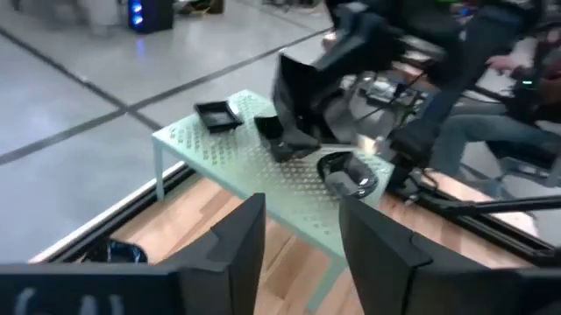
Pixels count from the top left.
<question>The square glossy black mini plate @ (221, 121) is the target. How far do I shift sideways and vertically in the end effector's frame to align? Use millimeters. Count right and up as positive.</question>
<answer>(-108, -40)</answer>
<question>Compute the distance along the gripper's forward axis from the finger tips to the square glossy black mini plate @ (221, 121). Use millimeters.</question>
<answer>346</answer>
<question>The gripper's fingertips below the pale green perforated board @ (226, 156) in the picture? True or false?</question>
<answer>true</answer>
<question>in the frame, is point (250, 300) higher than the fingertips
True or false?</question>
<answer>false</answer>
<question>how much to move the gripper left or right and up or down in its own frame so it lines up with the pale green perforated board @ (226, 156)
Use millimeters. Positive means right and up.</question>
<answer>(-92, -81)</answer>
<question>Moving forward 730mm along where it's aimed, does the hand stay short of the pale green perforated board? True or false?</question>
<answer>false</answer>
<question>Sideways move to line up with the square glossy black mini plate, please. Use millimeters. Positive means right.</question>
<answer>-108</answer>
